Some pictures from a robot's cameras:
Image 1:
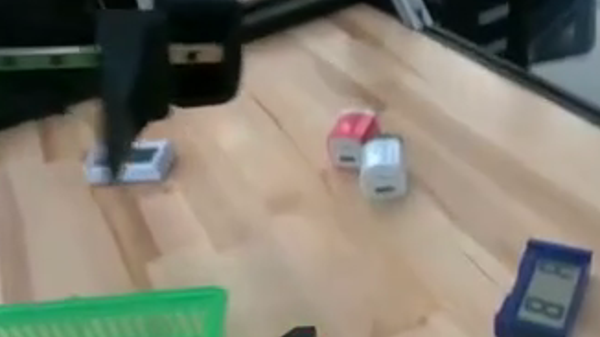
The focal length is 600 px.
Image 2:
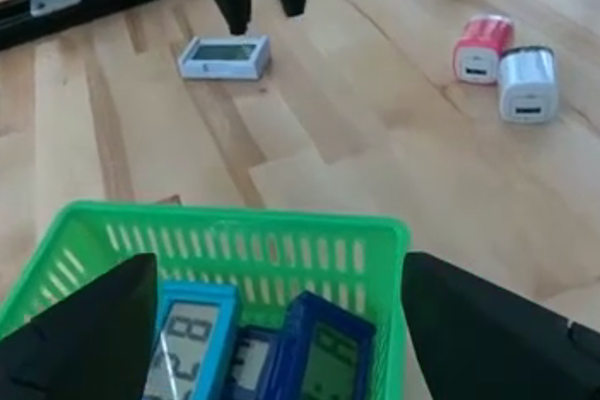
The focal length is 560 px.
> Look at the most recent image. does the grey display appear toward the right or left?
Left
